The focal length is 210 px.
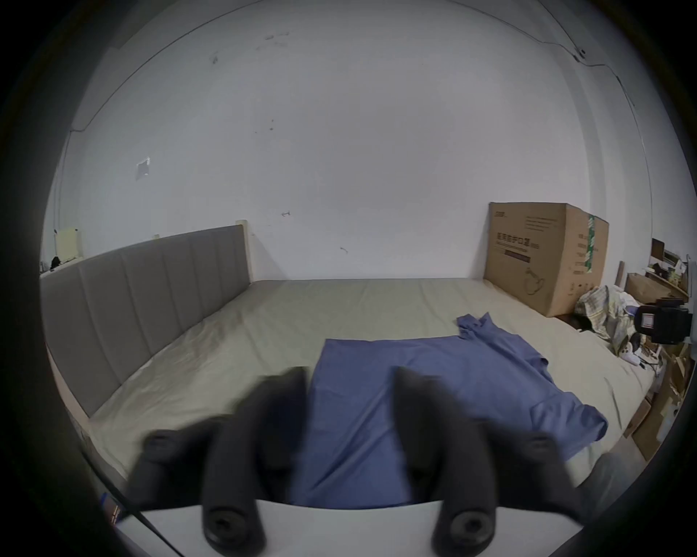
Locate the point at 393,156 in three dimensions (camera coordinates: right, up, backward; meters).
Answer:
(0.250, 0.690, -1.003)

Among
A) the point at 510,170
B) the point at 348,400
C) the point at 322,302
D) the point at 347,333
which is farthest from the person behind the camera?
the point at 510,170

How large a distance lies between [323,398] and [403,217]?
1011 millimetres

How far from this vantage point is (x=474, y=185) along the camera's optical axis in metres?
1.03

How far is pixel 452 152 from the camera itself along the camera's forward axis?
97.0cm

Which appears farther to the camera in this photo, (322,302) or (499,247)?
(499,247)

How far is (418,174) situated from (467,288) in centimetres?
68.9

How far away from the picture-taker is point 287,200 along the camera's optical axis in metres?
1.09

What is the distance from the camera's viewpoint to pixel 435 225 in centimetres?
111.4

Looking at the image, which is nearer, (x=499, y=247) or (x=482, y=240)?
(x=499, y=247)

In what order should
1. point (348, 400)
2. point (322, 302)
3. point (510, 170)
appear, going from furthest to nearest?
point (510, 170)
point (322, 302)
point (348, 400)

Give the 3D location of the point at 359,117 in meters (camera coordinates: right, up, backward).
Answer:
(0.058, 0.918, -0.933)

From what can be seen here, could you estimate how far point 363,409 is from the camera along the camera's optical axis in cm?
35.3

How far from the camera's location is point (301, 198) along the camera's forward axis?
1.09 m

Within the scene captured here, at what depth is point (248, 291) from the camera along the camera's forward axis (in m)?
1.03

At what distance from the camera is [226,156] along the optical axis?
0.99 metres

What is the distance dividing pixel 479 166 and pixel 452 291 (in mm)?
808

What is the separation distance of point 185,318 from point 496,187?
5.809ft

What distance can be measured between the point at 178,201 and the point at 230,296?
2.948 ft

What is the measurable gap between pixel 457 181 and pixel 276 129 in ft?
3.66

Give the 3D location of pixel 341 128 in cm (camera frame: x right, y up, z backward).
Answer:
(-4.5, 84.8, -96.0)

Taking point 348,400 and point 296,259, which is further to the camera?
point 296,259

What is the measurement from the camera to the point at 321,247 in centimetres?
117.1
